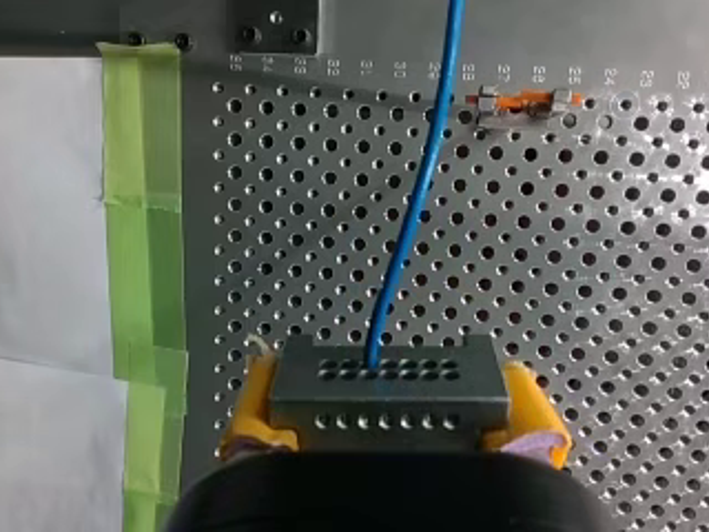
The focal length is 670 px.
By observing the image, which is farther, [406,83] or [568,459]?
[568,459]

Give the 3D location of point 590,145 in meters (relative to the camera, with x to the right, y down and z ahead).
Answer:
(0.138, -0.070, 0.387)

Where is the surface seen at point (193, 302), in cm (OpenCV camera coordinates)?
(-10.5, 2.4, 44.2)

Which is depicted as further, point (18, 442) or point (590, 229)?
point (18, 442)

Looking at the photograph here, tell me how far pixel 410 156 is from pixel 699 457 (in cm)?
26.3

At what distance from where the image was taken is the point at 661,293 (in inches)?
15.61

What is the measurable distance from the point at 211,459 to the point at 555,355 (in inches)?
9.53

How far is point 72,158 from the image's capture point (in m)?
0.44

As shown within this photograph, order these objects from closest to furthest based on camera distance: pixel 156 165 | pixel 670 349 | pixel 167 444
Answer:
1. pixel 670 349
2. pixel 156 165
3. pixel 167 444

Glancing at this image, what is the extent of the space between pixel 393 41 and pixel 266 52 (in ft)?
0.24

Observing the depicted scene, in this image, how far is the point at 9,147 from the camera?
442 mm

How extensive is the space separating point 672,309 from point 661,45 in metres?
0.15

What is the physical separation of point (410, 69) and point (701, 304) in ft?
0.73

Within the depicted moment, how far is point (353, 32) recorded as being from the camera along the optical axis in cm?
39.7

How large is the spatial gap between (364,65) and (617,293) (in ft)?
0.67

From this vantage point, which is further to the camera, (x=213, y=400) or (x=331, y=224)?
(x=213, y=400)

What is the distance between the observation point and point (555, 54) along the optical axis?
38.2 cm

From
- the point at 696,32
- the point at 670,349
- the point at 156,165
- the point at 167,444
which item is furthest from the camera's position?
the point at 167,444

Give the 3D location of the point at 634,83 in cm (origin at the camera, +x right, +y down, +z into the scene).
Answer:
(15.9, -10.4, 37.8)

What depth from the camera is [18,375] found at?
475 millimetres

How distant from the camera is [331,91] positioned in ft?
1.33

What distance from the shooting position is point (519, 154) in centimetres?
39.3

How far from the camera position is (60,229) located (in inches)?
17.60
